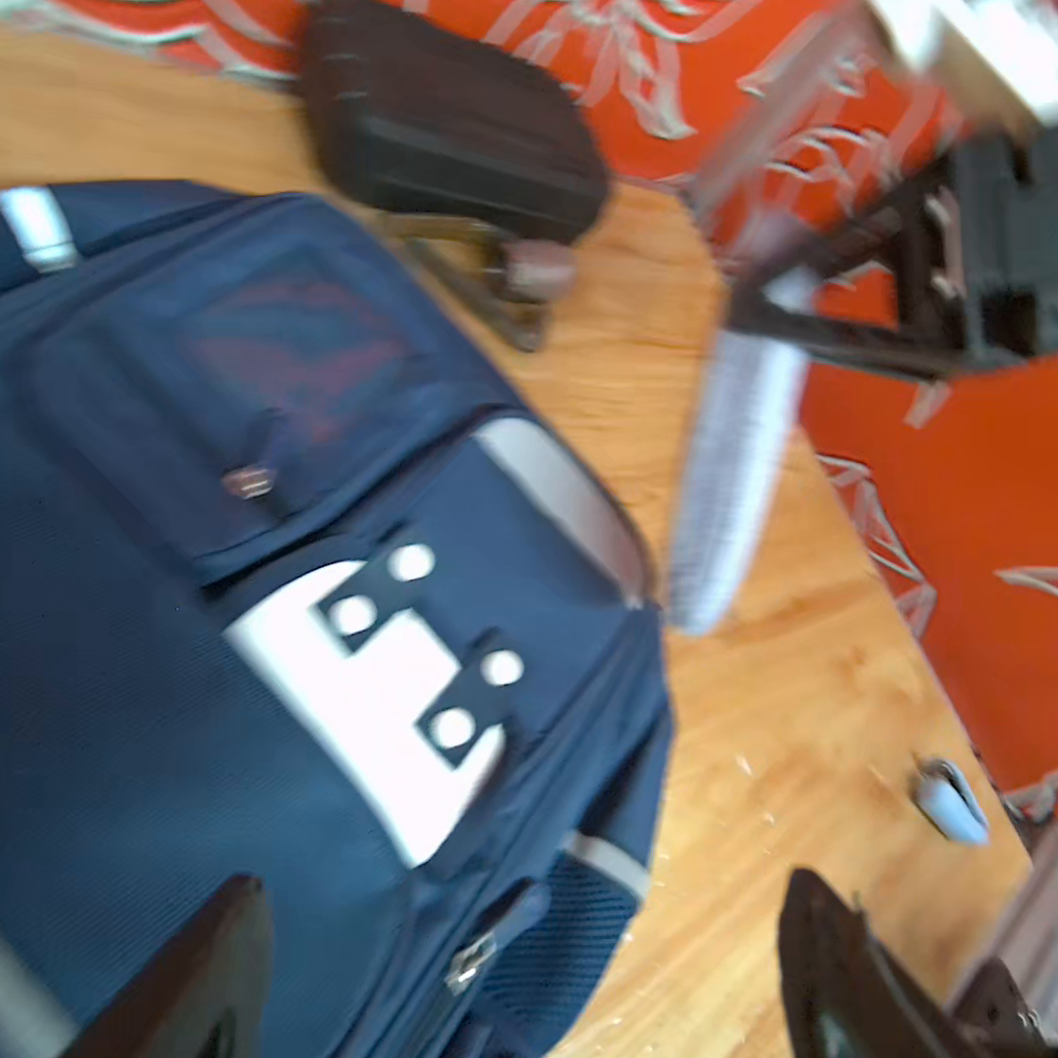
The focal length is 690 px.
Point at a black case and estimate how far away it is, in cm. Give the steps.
Location: (445, 124)
Edges: (299, 75), (607, 188)
Span in the image = √((607 - 299)² + (188 - 75)²) = 328 px
True span ≈ 24.2 cm
Distance = focal length · true span / span in the image = 690 · 24.2 / 328 = 50.9 cm
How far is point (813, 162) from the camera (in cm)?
75.7
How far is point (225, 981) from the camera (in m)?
0.09
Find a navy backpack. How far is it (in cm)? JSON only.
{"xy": [96, 735], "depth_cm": 21.6}
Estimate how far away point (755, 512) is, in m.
0.27
